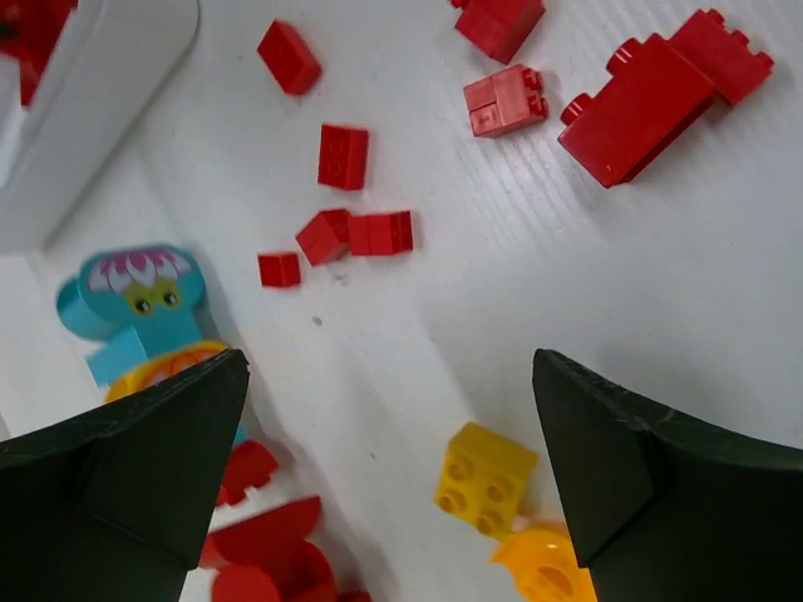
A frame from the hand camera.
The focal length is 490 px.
To place the yellow brick located at x=486, y=467 at the red block located at x=285, y=53, which direction across the image would it travel, left or right?
Left.
With respect to the picture, does the yellow brick located at x=486, y=467 head down or up to reach the red block located at x=285, y=53?
Up.
The red block located at x=285, y=53 wider than 3 centimeters? Answer yes or no.
No.
Suppose the fingers open to 5 centimeters. Is the yellow brick located at x=486, y=467 too wide to slip between them? Answer yes or no.
No.
